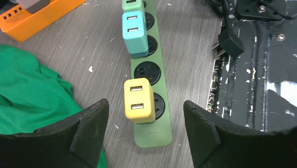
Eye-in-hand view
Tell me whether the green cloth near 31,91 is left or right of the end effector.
left
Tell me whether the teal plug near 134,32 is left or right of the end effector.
left
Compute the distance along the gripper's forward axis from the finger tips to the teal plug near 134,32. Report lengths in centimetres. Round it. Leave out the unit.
7
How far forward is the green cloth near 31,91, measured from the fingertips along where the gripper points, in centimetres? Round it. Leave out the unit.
4
